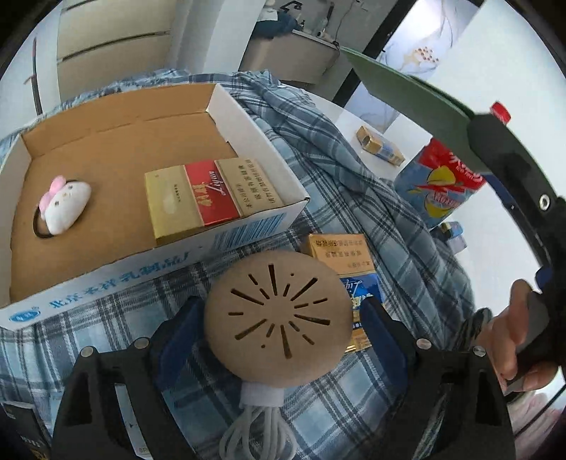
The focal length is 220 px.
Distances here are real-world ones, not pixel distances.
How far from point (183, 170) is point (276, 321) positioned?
115 millimetres

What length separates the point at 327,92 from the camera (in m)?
1.65

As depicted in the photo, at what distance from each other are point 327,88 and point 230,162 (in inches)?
79.94

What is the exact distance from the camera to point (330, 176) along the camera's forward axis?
0.22m

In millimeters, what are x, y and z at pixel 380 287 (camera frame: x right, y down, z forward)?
(87, 44, 178)

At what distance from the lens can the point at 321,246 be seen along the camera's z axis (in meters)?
0.15

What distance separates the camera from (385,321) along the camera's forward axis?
0.286ft

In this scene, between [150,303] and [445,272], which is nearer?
[150,303]

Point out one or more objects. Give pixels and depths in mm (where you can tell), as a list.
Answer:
- tan slotted disc (279,340): 99 mm
- plaid cloth (354,170): 196 mm
- plush hair tie (65,205)
- cardboard box (248,120): 166 mm

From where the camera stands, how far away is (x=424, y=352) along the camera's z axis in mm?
63

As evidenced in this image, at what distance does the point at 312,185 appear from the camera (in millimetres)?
211

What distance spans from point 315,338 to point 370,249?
0.12 meters

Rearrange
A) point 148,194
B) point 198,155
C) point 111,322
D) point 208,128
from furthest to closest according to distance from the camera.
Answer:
point 208,128 > point 198,155 > point 148,194 > point 111,322

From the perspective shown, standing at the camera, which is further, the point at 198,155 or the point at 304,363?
the point at 198,155

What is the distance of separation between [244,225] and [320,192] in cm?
11.4

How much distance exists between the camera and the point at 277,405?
0.09 m

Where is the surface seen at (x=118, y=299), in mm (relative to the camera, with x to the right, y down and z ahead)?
(-99, 37, 99)

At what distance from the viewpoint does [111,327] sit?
9.0 centimetres
